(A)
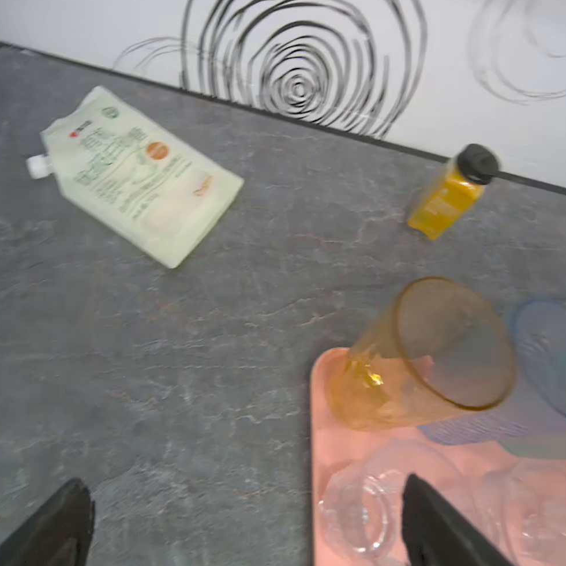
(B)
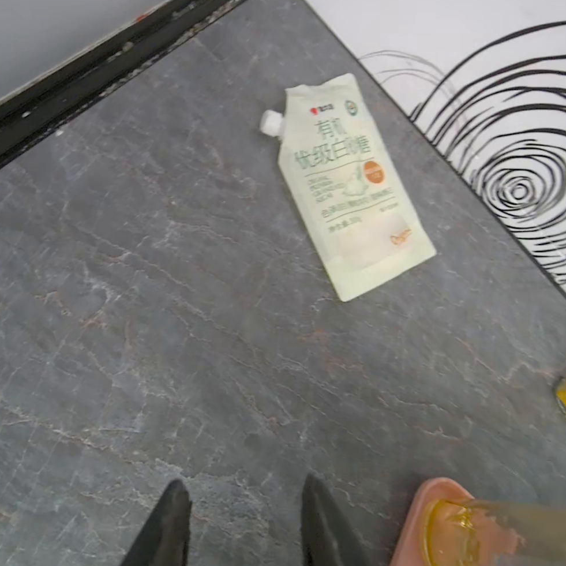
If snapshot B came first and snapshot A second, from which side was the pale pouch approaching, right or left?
right
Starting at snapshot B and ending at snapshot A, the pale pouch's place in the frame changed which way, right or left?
left
